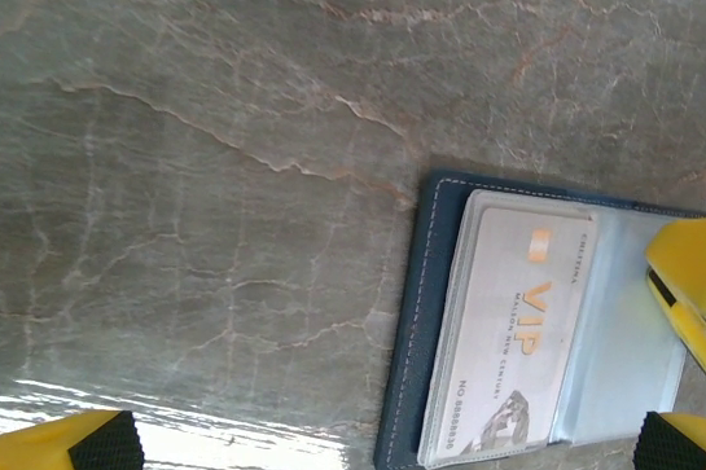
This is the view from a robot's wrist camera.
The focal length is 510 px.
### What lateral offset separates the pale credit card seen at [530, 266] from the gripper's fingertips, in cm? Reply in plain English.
Measured sideways from the fingers, the position of the pale credit card is 5 centimetres right.

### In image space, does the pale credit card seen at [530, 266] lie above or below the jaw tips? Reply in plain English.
The pale credit card seen at [530, 266] appears above the jaw tips in the photo.

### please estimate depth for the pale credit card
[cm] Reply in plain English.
Looking through the camera, the pale credit card is about 17 centimetres away.

